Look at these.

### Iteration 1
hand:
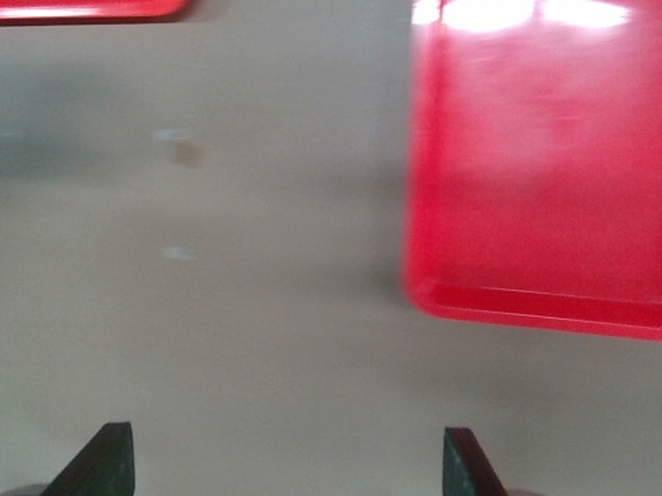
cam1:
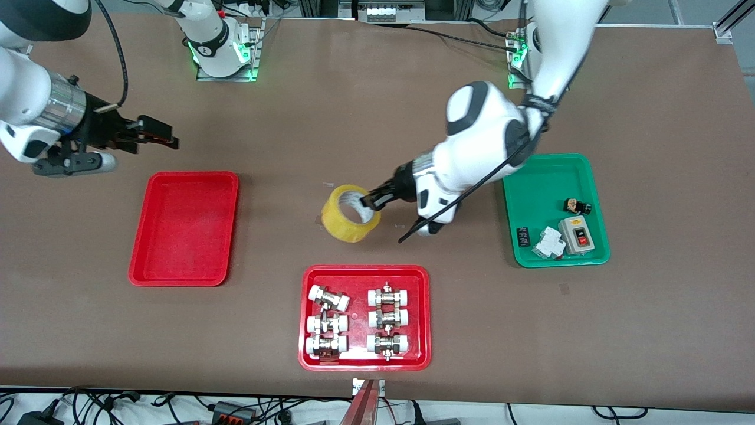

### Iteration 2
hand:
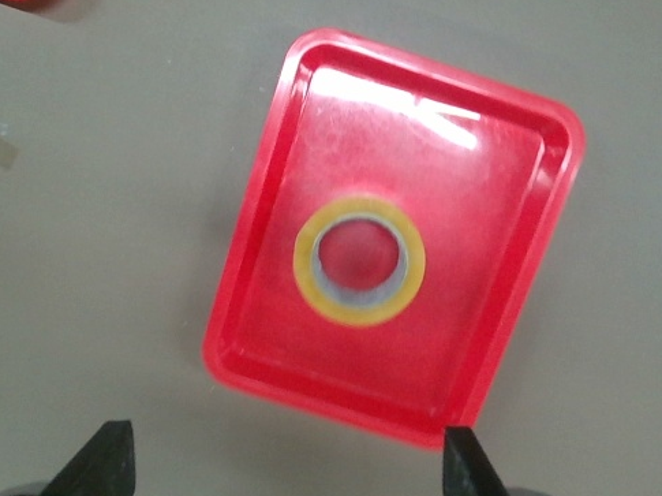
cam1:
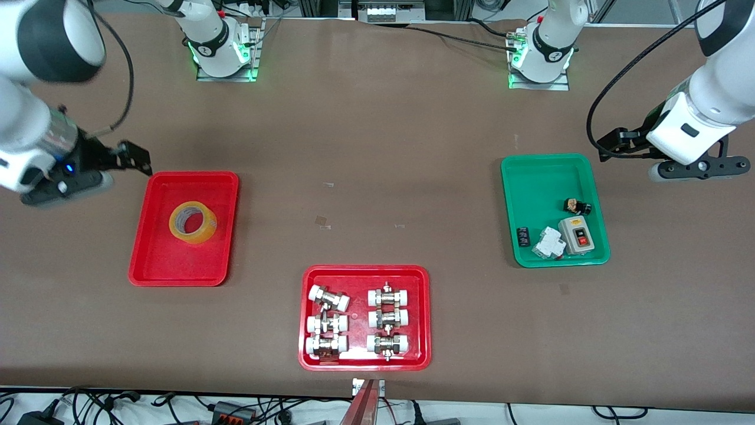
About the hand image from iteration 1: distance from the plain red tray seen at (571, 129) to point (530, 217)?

roughly 8.5 cm

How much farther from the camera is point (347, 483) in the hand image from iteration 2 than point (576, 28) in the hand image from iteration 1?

10.7 cm

